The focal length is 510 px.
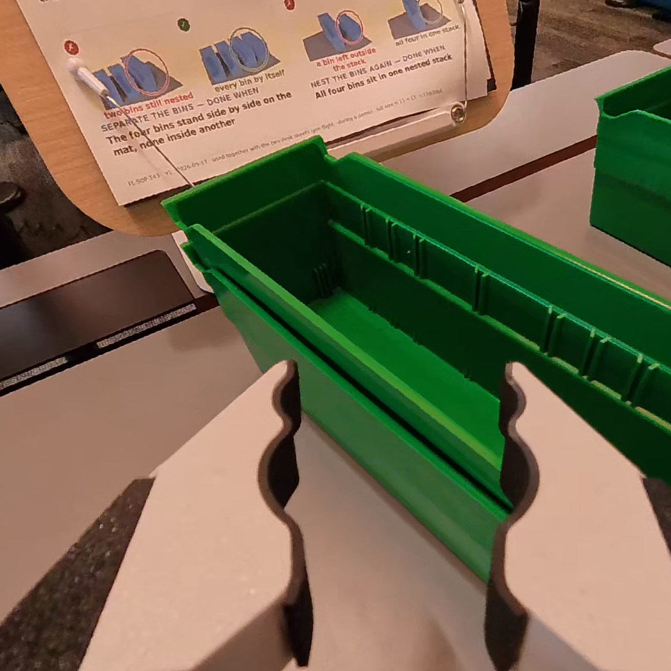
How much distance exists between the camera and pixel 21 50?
33.4cm

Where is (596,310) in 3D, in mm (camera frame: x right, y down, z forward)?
(118, -10, 220)

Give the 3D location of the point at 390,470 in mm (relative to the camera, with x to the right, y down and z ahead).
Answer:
(28, 67, 240)

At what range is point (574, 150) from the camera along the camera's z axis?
1.827 feet

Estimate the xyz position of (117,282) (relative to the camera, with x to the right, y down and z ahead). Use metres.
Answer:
(-0.185, -0.039, 0.497)

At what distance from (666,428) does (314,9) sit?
0.337 m

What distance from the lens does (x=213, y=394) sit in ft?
1.230

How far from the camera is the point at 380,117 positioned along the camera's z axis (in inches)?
15.10

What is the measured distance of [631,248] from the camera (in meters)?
0.420

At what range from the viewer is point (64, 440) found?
365mm

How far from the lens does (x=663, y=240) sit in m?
0.390

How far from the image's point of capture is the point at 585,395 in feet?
0.787

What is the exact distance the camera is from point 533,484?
3.39 inches
